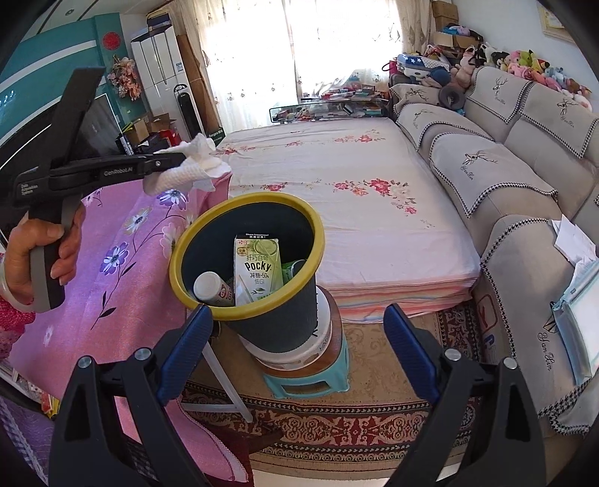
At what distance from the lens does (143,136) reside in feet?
5.409

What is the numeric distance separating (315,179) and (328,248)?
54.8 cm

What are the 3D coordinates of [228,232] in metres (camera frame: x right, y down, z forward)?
(-0.124, -0.022, 0.404)

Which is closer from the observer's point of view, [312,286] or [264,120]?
[312,286]

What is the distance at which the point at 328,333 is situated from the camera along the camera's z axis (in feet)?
1.545

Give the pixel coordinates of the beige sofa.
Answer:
(524, 180)

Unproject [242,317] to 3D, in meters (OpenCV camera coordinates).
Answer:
(-0.059, 0.078, 0.234)

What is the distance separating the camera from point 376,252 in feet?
2.769

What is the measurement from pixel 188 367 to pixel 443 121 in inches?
63.65

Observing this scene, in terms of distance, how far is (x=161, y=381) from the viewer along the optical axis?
0.059 m

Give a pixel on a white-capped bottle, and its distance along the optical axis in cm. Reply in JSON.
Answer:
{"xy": [210, 287], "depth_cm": 30.8}

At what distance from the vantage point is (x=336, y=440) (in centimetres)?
55.8

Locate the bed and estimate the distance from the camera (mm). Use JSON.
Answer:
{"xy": [356, 187], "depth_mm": 1164}

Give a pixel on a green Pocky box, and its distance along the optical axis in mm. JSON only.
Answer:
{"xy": [258, 270], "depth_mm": 362}

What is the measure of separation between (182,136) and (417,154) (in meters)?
2.323

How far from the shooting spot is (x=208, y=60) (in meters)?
1.931

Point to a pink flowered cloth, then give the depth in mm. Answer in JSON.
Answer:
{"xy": [124, 262], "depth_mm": 262}

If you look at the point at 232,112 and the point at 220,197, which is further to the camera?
the point at 232,112

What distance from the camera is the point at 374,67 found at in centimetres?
191.6

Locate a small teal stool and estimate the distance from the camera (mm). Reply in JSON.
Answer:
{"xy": [311, 382], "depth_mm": 505}

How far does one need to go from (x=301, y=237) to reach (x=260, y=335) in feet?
0.563

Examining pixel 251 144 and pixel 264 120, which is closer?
pixel 251 144

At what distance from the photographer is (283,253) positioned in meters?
0.435
